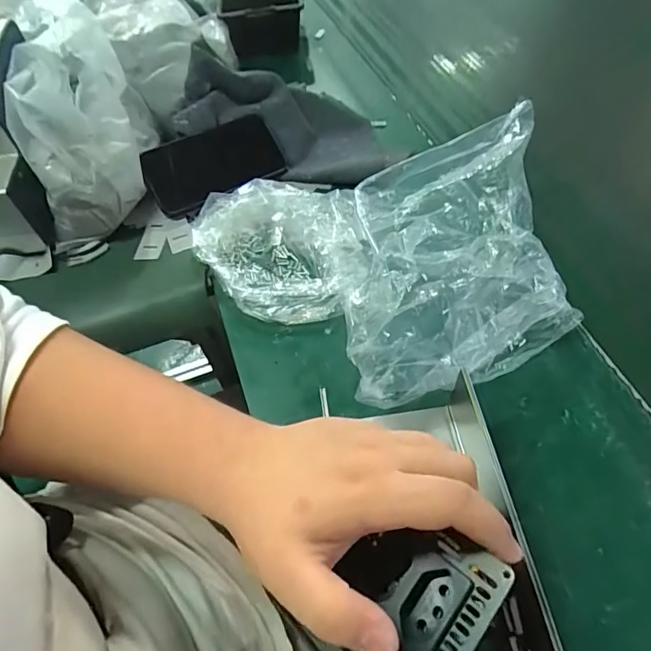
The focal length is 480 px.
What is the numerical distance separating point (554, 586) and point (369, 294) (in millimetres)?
242

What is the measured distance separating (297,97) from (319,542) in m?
0.523

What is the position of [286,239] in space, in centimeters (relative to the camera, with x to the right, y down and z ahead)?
(-3.9, -8.7, 48.6)

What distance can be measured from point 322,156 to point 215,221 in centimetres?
16.1

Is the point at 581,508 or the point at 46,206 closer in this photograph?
the point at 581,508

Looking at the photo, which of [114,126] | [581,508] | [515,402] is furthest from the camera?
[114,126]

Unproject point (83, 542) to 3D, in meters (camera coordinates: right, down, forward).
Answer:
(-0.163, 0.147, 0.327)

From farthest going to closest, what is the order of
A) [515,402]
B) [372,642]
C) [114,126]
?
1. [114,126]
2. [515,402]
3. [372,642]

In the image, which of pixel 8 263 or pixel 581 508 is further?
pixel 8 263

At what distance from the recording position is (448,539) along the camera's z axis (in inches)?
9.51

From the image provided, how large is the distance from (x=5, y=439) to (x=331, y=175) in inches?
15.12

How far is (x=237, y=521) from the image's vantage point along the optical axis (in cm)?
23.9

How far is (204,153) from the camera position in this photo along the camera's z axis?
52.0 cm

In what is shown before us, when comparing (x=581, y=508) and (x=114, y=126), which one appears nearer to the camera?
(x=581, y=508)

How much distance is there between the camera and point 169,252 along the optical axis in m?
0.482

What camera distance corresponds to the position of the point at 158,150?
0.509 m

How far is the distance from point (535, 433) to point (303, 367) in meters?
0.187

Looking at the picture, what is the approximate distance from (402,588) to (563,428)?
0.199 m

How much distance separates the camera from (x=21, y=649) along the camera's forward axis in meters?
0.204

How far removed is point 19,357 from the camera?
0.291m

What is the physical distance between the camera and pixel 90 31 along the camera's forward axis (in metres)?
0.503

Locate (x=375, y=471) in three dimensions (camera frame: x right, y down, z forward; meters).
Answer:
(0.024, 0.071, 0.235)

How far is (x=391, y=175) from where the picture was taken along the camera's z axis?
44.0 cm
